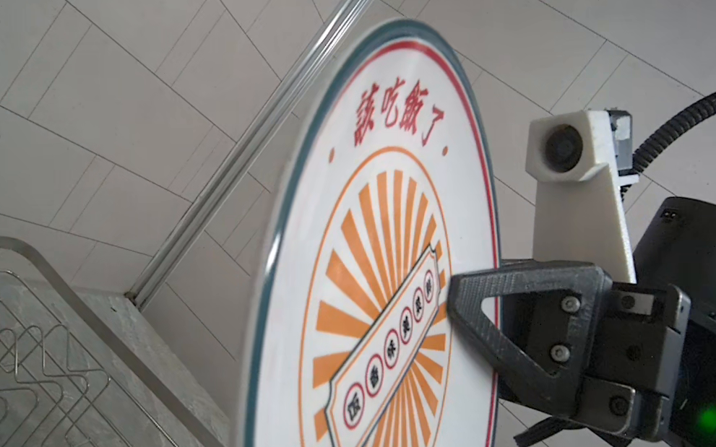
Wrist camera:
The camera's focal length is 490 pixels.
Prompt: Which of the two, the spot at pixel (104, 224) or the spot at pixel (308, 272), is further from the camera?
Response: The spot at pixel (104, 224) is the farther one.

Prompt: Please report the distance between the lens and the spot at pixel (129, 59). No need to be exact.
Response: It's about 616 mm away.

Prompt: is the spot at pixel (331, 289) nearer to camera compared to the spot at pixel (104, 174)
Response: Yes.

